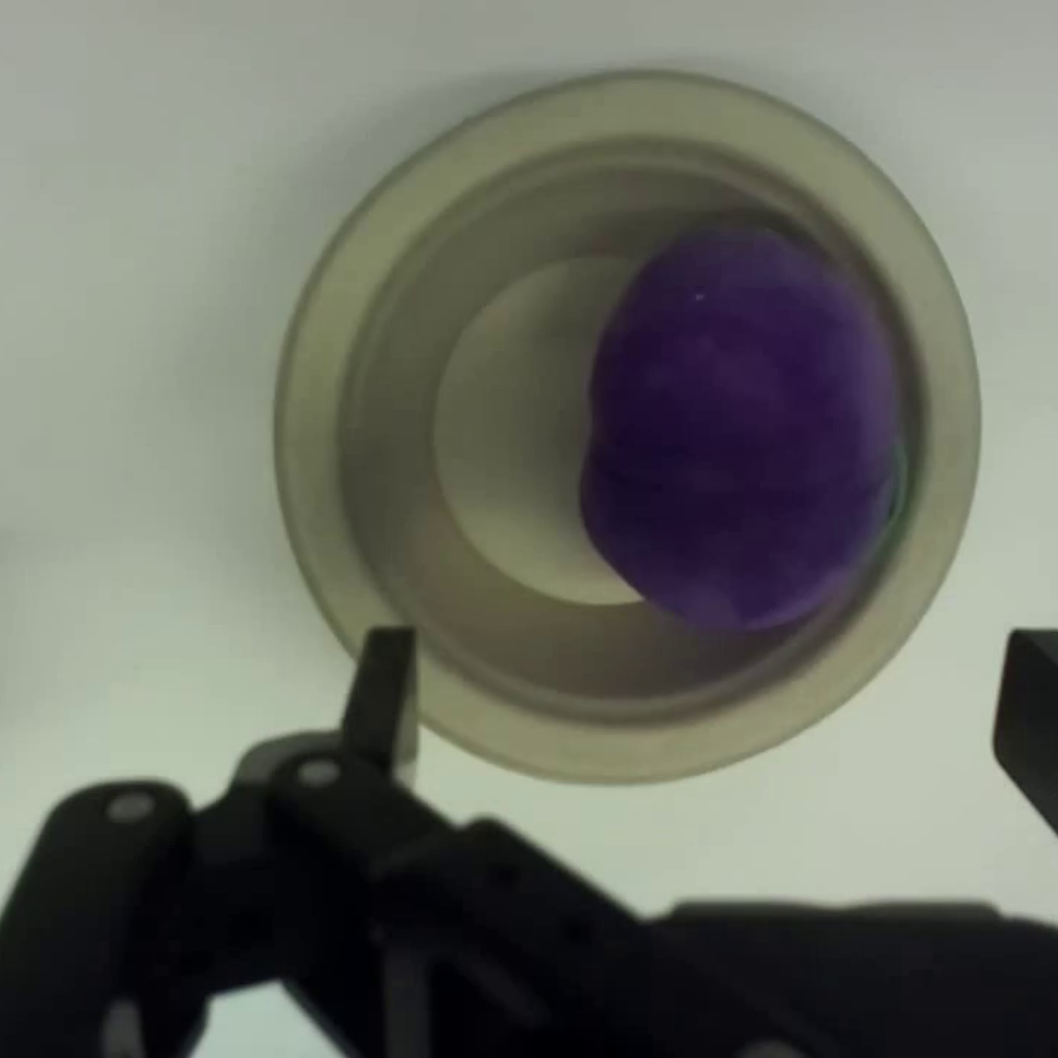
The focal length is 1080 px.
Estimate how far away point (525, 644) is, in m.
0.27
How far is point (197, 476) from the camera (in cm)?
27.0
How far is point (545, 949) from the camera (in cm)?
8.3
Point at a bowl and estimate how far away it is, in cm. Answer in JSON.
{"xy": [482, 259], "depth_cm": 24.9}
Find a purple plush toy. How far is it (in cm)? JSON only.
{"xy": [738, 487], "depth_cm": 21.7}
